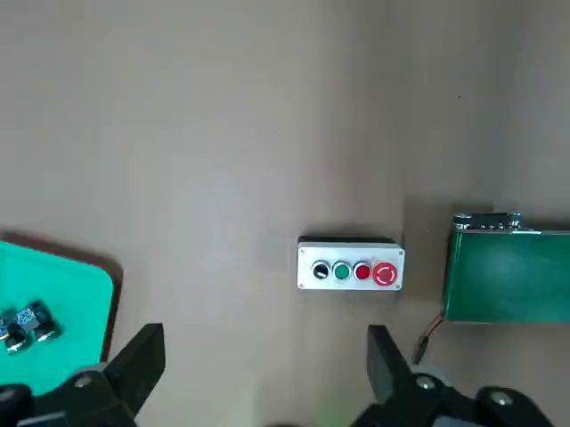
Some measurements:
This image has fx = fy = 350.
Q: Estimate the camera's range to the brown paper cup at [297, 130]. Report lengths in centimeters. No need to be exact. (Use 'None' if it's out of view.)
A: None
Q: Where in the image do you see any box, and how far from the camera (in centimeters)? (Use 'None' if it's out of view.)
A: [350, 264], 55 cm
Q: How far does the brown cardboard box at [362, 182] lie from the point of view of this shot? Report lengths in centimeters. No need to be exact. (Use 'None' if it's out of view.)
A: None
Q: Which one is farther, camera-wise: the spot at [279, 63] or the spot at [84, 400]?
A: spot at [279, 63]
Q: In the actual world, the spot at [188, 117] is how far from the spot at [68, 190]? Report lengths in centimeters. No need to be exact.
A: 25
